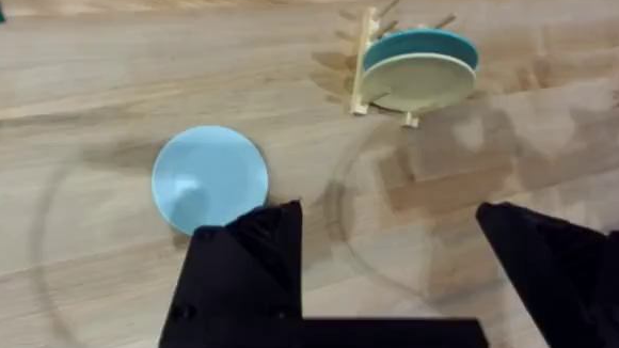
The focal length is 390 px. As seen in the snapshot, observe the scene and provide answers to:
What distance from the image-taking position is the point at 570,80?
571 millimetres

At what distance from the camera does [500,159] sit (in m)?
0.523

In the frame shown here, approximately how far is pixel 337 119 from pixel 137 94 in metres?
0.215

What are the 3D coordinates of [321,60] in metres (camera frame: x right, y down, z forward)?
(0.014, -0.130, 0.449)

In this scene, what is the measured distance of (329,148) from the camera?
0.446 meters

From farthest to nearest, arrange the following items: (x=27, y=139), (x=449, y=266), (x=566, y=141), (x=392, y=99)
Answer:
(x=566, y=141) > (x=449, y=266) > (x=392, y=99) > (x=27, y=139)

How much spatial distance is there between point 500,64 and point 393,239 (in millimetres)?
282

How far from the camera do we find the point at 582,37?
58.3 cm

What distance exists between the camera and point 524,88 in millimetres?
543

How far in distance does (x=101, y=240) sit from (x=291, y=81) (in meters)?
0.254

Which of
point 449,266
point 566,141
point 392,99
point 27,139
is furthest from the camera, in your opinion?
point 566,141

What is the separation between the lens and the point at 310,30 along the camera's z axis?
44.6cm

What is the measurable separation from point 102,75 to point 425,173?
373 mm

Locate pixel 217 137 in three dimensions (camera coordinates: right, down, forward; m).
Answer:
(-0.095, -0.038, 0.399)

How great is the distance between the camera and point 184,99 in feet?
1.304

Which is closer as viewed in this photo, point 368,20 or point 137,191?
point 137,191

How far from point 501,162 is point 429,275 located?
0.597 feet

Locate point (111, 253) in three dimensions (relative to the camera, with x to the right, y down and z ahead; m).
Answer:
(-0.190, 0.076, 0.368)

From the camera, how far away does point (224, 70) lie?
1.352 ft

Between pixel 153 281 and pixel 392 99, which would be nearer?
pixel 153 281

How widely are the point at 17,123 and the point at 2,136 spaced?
0.054 feet

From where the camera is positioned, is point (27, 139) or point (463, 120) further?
point (463, 120)

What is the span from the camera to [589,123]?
0.579 meters
